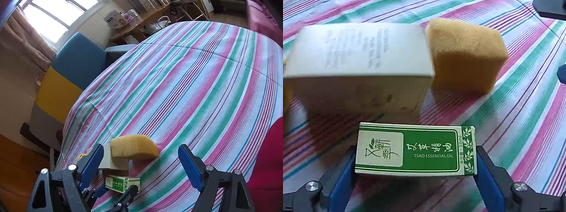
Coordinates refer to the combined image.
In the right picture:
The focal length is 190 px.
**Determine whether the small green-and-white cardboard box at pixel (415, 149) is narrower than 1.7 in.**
Yes.

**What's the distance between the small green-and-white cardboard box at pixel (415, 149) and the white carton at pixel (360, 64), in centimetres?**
They're about 5.9 cm apart.

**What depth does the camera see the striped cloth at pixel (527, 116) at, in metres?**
Estimated at 0.173 m.

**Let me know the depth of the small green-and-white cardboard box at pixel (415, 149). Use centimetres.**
About 10.2 cm.

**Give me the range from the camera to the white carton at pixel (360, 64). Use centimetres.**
The camera is 11.0 cm from the white carton at pixel (360, 64).

